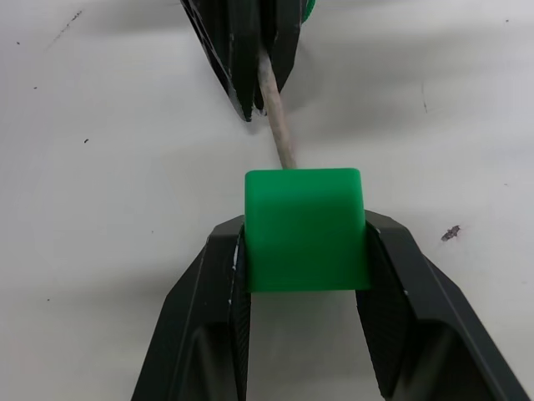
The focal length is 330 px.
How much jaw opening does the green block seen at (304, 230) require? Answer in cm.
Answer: 2.8 cm
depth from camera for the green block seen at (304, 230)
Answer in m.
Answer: 0.077 m
